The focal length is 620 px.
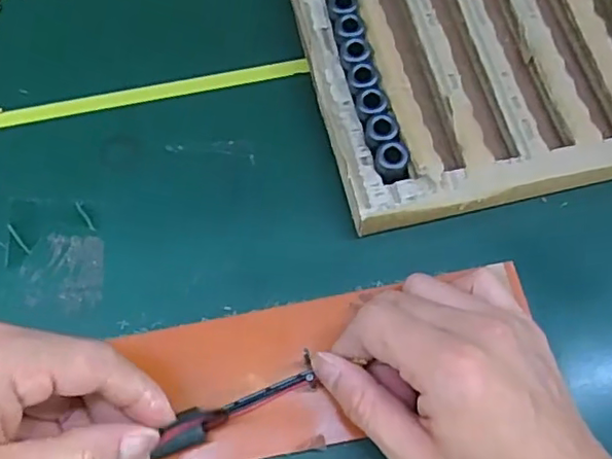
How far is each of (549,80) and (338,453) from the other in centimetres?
23.7

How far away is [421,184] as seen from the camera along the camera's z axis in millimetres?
333

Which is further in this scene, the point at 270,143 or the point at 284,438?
the point at 270,143

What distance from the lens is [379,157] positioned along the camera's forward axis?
0.334 m

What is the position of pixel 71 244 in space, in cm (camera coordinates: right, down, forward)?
(-13.2, 0.8, 34.7)

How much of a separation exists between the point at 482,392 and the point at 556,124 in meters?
0.186

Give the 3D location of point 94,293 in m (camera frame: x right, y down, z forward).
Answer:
(-0.116, 0.035, 0.336)

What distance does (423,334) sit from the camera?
0.253 metres

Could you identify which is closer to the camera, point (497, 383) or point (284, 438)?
point (497, 383)

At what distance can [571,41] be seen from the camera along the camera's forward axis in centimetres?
38.5

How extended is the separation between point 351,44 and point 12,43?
0.219 metres

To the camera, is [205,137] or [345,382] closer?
[345,382]

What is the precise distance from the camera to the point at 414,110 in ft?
1.125

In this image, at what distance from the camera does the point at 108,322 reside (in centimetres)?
32.9

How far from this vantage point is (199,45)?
40.5 cm

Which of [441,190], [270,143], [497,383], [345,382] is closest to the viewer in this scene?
[497,383]

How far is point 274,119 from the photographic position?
376 millimetres

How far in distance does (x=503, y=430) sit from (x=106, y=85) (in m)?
0.308

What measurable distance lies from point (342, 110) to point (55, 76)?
0.187m

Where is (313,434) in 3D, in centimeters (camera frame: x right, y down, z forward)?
(0.3, 9.9, 30.0)

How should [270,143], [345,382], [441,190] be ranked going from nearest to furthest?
[345,382]
[441,190]
[270,143]

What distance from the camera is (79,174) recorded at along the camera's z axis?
36.3 centimetres

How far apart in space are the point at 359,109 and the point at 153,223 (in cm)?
13.3
